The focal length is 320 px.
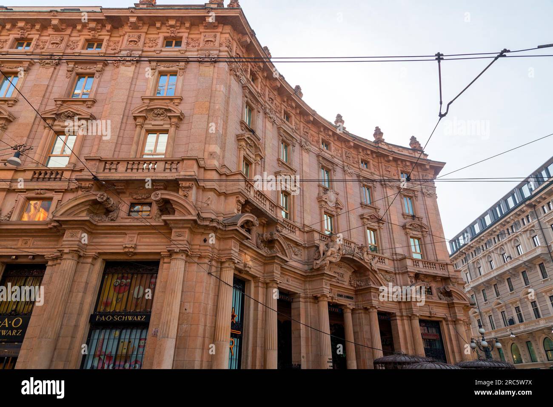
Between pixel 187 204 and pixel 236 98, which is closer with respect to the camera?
pixel 187 204

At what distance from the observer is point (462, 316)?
2622 cm

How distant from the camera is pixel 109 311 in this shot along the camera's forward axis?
1343 cm

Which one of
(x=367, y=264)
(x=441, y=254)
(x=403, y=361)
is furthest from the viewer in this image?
(x=441, y=254)

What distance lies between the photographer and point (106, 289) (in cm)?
1398

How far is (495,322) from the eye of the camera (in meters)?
46.8

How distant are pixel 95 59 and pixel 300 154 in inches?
590

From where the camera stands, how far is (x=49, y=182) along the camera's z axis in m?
15.7

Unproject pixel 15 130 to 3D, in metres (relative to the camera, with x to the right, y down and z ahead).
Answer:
(-14.36, -4.04, 17.77)

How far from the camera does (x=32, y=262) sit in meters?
14.6

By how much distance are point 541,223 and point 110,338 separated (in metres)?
47.4

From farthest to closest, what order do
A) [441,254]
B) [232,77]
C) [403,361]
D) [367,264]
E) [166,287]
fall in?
1. [441,254]
2. [367,264]
3. [232,77]
4. [403,361]
5. [166,287]

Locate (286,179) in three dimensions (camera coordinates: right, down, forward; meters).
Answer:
(0.68, -1.73, 22.80)

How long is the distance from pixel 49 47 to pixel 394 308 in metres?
30.2

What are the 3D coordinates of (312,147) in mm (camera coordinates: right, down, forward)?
(3022, -4739, 27109)

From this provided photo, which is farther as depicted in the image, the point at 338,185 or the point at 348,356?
the point at 338,185

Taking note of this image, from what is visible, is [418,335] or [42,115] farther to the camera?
[418,335]

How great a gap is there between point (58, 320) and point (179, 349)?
4.80 meters

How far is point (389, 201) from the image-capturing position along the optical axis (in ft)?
99.0

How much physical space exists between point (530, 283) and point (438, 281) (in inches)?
888

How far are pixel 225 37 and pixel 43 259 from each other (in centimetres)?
1594

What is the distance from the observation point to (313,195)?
24766mm

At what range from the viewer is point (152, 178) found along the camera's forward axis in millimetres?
14859
